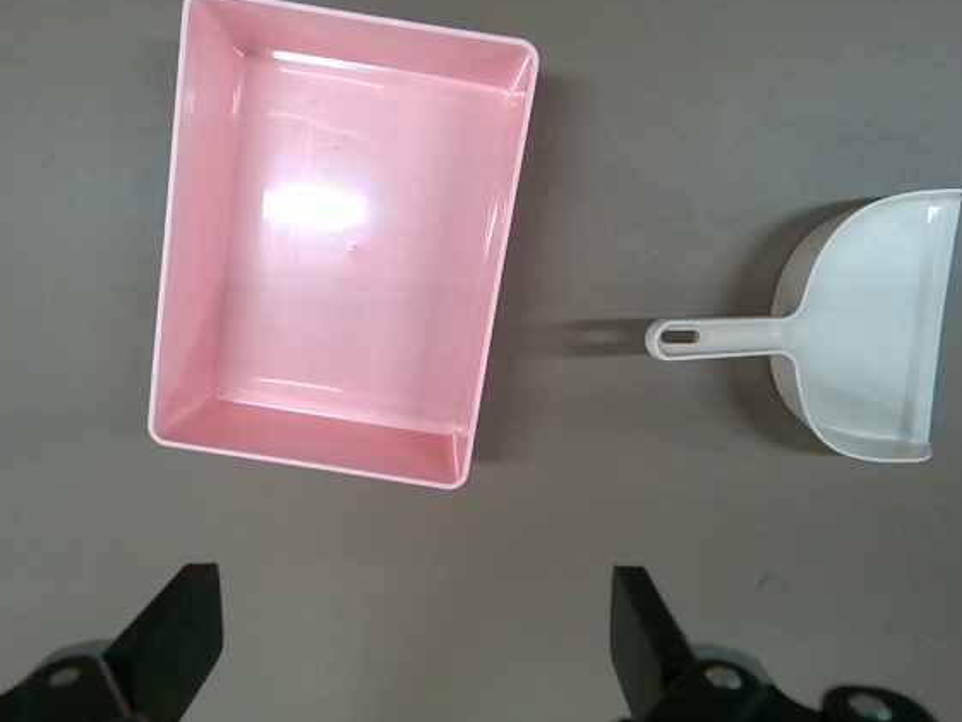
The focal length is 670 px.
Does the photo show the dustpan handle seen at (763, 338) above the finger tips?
Yes.

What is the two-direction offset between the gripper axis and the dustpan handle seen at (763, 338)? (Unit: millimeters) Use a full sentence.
The sideways and vertical offset from the gripper's axis to the dustpan handle seen at (763, 338) is 250 mm right and 43 mm up.

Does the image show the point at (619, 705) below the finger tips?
Yes.

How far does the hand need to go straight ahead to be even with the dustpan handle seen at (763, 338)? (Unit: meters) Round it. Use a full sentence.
The approach-axis offset between the TCP and the dustpan handle seen at (763, 338) is 0.36 m.

